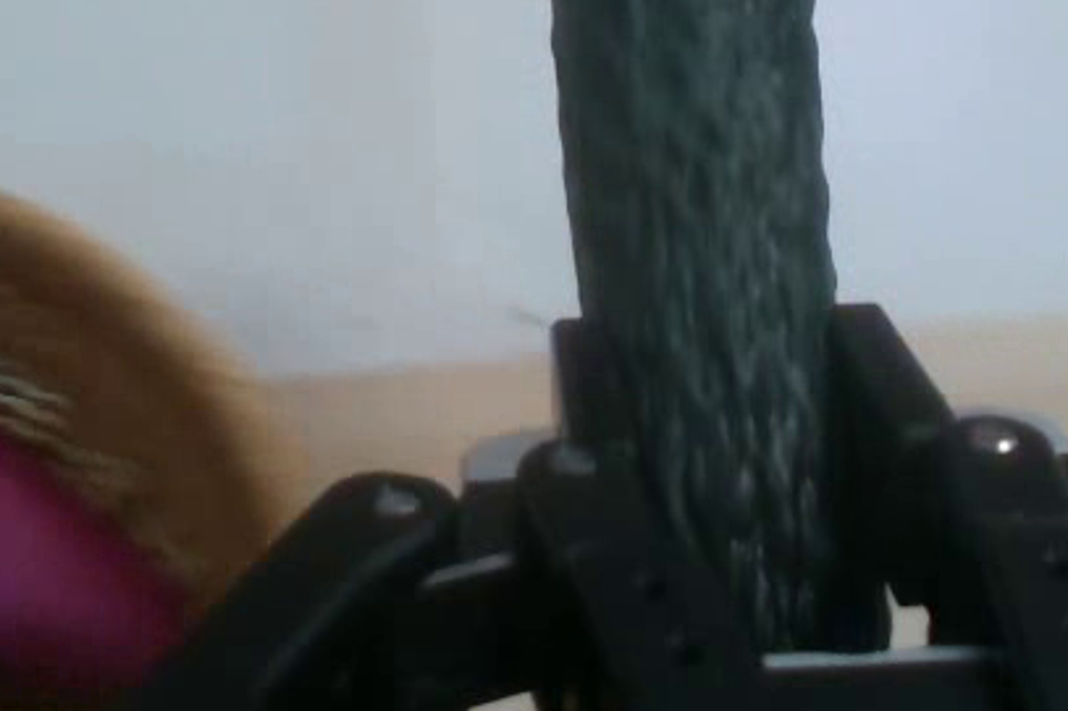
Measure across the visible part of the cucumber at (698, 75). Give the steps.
Physical span ≈ 2.7 cm
Edges: (558, 89), (817, 65)
Apparent span = sqrt((817 - 558)^2 + (89 - 65)^2) = 260 px
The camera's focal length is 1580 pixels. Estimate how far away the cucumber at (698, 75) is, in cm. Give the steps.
Distance = focal length * physical span / apparent span = 1580 * 2.7 / 260 = 16.4 cm
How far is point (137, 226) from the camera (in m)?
0.435
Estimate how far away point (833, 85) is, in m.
0.470
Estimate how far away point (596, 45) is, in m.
0.162
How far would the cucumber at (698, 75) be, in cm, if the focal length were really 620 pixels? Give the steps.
Distance = focal length * physical span / apparent span = 620 * 2.7 / 260 = 6.4 cm
